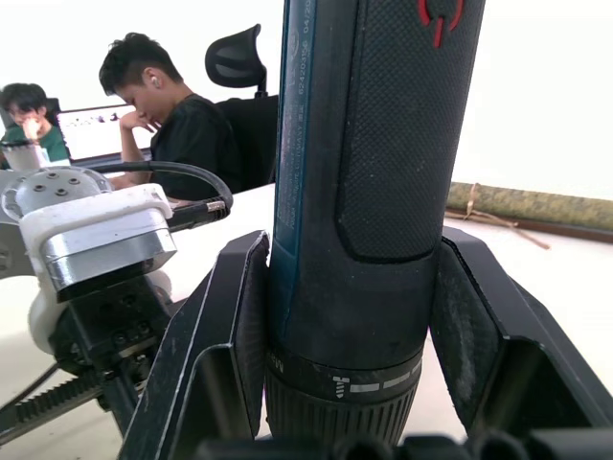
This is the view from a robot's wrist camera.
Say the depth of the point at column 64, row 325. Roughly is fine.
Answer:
Roughly 0.15 meters.
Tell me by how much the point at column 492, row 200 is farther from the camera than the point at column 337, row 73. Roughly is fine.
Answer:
Roughly 0.47 meters.
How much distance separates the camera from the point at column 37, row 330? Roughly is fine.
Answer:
Roughly 0.15 meters.
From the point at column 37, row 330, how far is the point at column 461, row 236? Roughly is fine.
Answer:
Roughly 0.17 meters.
